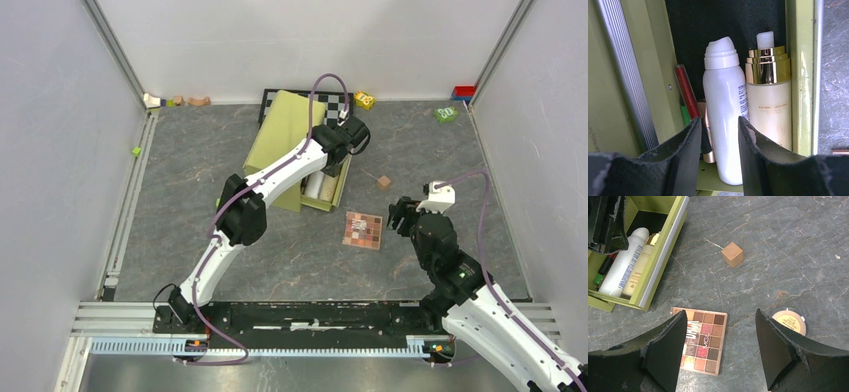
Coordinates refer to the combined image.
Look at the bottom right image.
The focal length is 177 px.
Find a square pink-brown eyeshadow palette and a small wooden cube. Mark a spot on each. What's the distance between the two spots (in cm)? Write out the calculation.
Square pink-brown eyeshadow palette: at (704, 339), depth ≈ 29.7 cm
Small wooden cube: at (732, 254), depth ≈ 32.2 cm
Offset across the image ≈ 15.6 cm
Depth offset = 32.2 - 29.7 = 2.5 cm
Distance = √(offset across the image² + depth offset²) = √(15.6² + 2.5²) = 15.8 cm
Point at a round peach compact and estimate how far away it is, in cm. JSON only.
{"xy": [788, 320], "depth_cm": 26.6}
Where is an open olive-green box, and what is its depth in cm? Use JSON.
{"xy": [662, 253], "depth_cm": 30.8}
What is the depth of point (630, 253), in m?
0.333
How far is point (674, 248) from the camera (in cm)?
39.0
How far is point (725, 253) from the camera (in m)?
0.326
